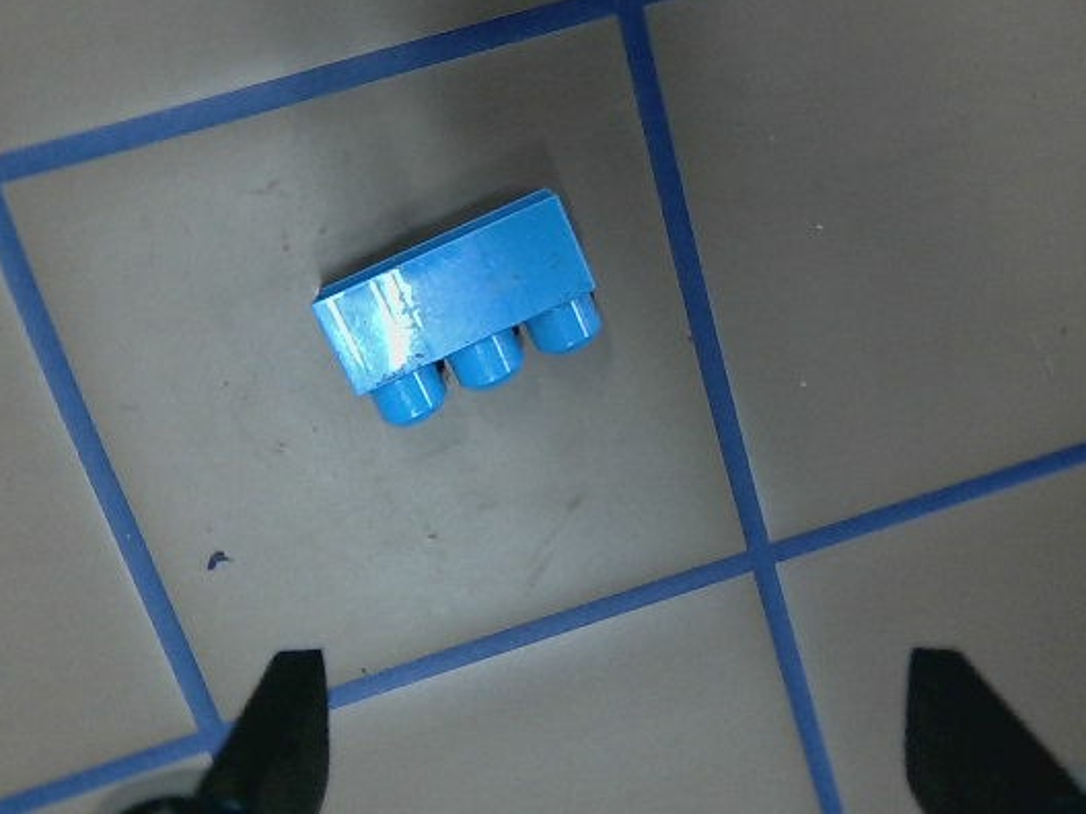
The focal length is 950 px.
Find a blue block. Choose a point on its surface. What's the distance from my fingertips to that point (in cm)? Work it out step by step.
Where the fingertips would meet: pixel (622, 666), depth ~ 16.0 cm
Blue block: pixel (449, 301), depth ~ 33.7 cm
Forward = object depth - fingertip depth = 33.7 - 16.0 = 17.7 cm
Right of the fingertips ~ -4.7 cm
Down from the fingertips ~ -6.6 cm
Total distance = sqrt(forward**2 + right**2 + down**2) = sqrt(17.7**2 + (-4.7)**2 + (-6.6)**2) = 19.5 cm
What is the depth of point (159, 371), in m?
0.360
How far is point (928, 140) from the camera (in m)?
0.377
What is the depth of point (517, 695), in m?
0.406
